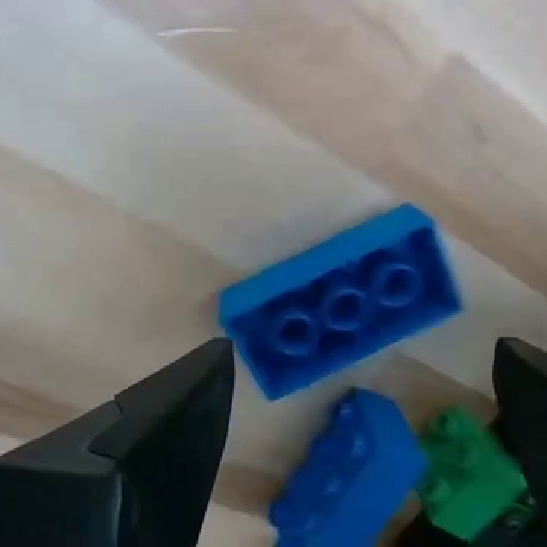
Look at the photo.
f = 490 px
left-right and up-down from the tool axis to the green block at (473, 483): right: 4.1 cm, down: 6.5 cm
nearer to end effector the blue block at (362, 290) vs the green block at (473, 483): the blue block
